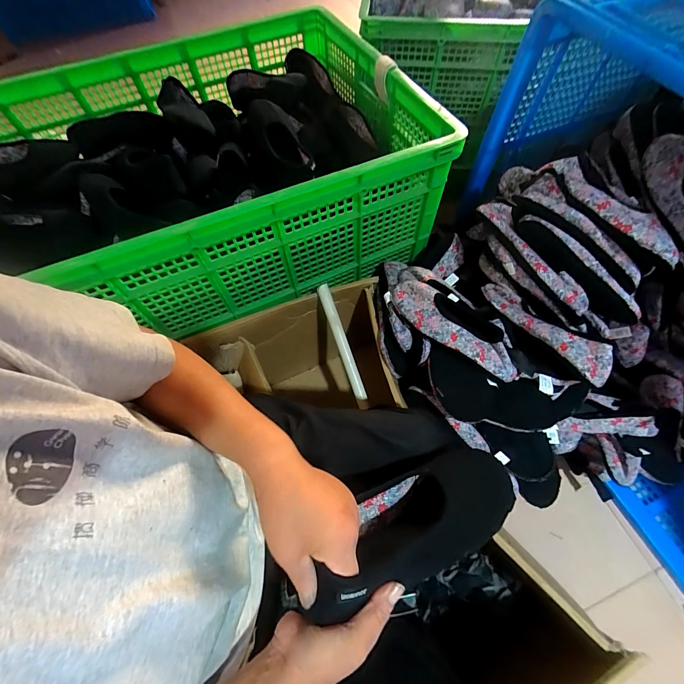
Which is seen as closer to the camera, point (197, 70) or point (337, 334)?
point (337, 334)

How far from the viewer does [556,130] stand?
760mm

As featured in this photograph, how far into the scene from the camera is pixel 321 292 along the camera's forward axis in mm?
672

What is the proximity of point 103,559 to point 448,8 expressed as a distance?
131.1 centimetres

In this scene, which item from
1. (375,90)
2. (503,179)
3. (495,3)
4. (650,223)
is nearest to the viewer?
(650,223)

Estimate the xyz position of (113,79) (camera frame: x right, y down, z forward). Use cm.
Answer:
(-54.4, -62.7, 76.9)

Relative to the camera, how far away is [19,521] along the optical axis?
17.2 cm

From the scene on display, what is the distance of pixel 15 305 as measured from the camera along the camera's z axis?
0.675ft

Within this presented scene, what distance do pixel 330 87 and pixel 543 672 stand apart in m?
1.281

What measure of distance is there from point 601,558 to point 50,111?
164.9cm

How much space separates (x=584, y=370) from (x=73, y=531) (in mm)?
644

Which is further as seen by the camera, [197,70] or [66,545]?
[197,70]

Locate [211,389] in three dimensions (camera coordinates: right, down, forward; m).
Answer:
(-0.132, 0.049, 0.327)

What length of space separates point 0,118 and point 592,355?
1.334 meters

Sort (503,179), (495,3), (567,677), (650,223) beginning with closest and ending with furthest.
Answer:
(567,677)
(650,223)
(503,179)
(495,3)

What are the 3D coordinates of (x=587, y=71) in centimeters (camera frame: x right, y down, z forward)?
(50.0, -55.2, 65.6)

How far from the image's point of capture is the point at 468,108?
3.217 feet

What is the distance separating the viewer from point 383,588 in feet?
0.980

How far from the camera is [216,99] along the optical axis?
34.68 inches

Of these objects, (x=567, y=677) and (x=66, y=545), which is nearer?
(x=66, y=545)

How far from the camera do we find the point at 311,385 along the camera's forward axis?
0.933 m

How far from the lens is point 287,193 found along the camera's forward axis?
508 mm

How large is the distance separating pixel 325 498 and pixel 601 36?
918mm
